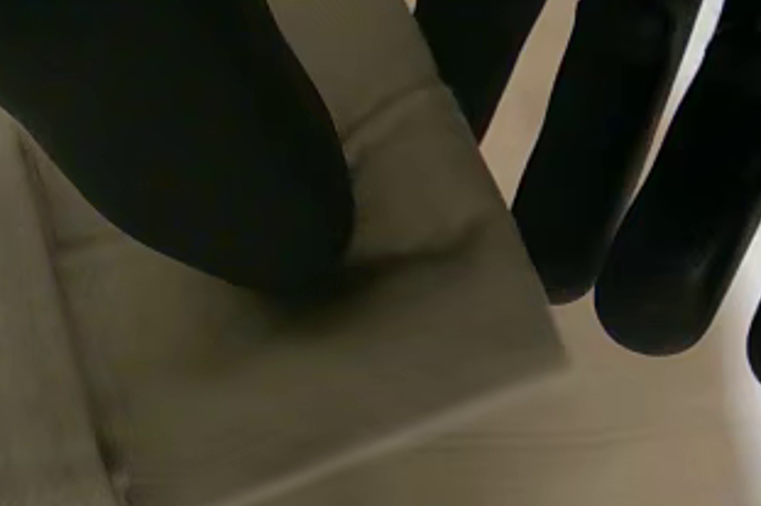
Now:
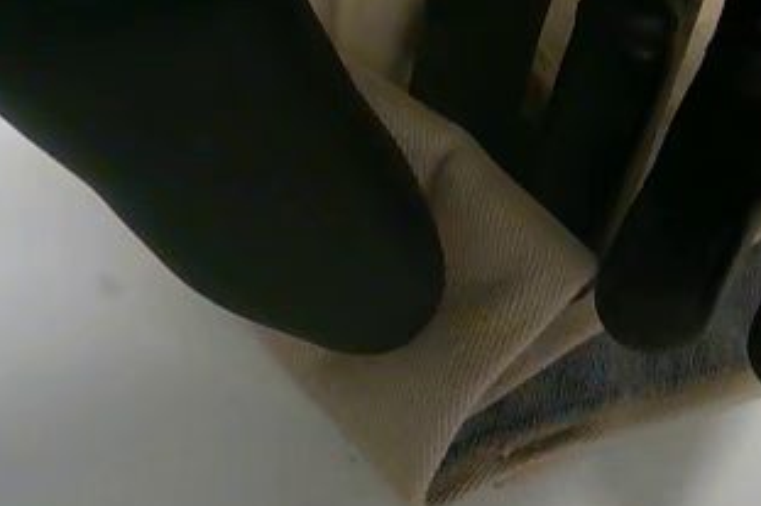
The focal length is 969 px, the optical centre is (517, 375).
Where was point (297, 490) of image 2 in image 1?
out of view
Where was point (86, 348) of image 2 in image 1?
out of view
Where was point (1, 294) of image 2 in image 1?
out of view
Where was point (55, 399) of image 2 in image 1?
out of view
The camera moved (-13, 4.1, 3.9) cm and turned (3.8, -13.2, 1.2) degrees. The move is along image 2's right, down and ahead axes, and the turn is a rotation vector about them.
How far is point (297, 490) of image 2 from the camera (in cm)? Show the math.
In image 1: out of view, so can't triangulate
Estimated depth ≈ 12.7 cm
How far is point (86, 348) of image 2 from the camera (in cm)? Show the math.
In image 1: out of view, so can't triangulate
Estimated depth ≈ 12.7 cm
